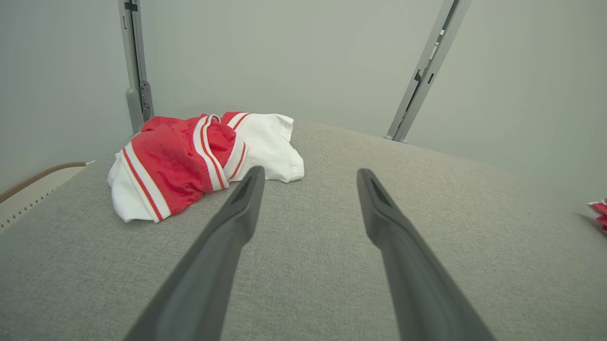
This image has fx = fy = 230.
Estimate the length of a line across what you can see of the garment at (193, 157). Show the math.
Physical size ≈ 23.9 cm
Endpoints: (109, 184), (291, 127)
Size in the image = √((291 − 109)² + (184 − 127)²) = 191 px
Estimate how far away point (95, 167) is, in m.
0.30
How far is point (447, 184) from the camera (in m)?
0.41
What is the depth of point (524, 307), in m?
0.24
